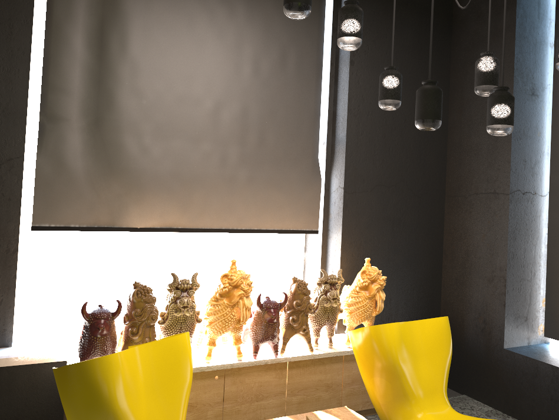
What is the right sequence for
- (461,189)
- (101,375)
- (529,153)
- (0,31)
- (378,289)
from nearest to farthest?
(101,375) < (0,31) < (378,289) < (529,153) < (461,189)

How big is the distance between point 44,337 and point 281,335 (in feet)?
5.51

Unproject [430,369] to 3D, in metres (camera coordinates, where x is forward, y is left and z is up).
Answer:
(3.24, -0.92, -0.97)

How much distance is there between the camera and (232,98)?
3.97m

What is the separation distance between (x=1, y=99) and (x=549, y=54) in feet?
13.7

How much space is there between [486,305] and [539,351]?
496 millimetres

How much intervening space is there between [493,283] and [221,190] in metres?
2.31

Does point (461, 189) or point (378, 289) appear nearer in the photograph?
point (378, 289)

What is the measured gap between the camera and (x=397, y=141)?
4449 mm

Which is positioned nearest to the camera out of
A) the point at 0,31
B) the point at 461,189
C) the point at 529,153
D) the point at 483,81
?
the point at 483,81

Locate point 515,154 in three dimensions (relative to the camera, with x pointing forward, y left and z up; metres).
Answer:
(4.13, -1.87, 0.44)

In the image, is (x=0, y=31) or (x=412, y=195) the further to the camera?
(x=412, y=195)

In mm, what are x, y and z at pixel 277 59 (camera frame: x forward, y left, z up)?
(4128, 19, 1206)

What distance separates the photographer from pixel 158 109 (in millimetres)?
3703

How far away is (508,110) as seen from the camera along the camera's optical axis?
2461mm

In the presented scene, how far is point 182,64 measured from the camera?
3769 mm

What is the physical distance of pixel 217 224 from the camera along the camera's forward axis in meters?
3.97

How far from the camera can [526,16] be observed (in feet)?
13.6

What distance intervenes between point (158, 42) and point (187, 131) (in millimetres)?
665

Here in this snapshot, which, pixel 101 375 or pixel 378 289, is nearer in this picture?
pixel 101 375

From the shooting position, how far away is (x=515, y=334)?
421 cm

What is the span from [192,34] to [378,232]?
2.18m

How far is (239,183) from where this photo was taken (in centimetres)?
402
